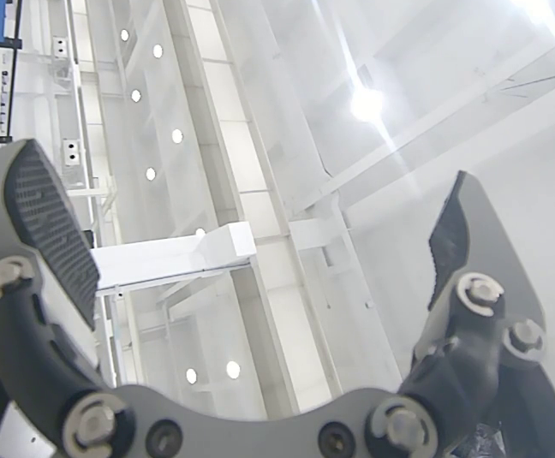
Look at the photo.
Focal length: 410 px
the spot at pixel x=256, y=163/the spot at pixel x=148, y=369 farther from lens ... The spot at pixel x=148, y=369
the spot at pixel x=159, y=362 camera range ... 20.5ft
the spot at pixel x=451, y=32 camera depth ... 10.2ft
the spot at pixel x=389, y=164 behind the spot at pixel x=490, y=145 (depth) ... 2.7ft
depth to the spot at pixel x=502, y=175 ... 10.0ft
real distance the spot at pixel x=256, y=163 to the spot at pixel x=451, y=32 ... 8.0ft
